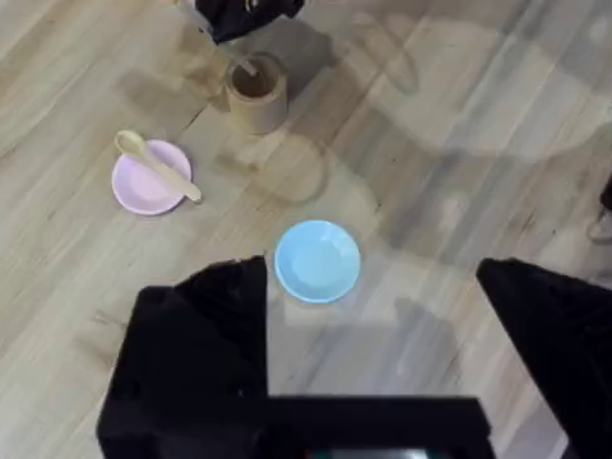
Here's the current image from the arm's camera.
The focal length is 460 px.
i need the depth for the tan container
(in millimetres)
approx. 472 millimeters
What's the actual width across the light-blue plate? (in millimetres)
approx. 79 millimeters
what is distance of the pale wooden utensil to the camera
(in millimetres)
approx. 459 millimeters
